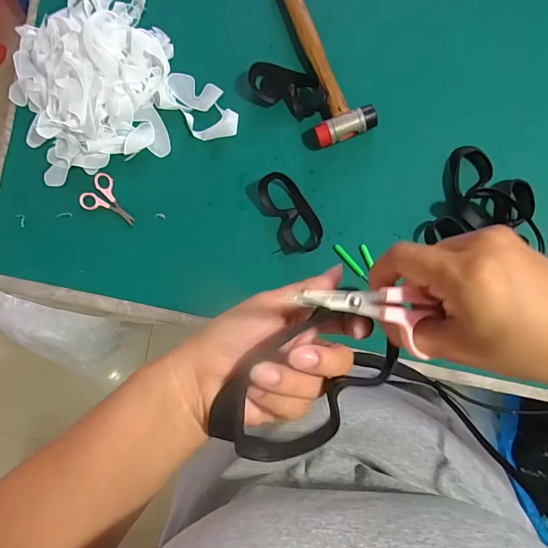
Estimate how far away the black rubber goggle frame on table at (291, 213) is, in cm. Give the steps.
Edge pixels: (272, 172), (307, 252)
Actual size ≈ 13.9 cm
Size in the image = √((307 - 272)² + (252 - 172)²) = 87 px
Focal length ≈ 390 px
Distance = focal length · actual size / size in the image = 390 · 13.9 / 87 = 62.3 cm
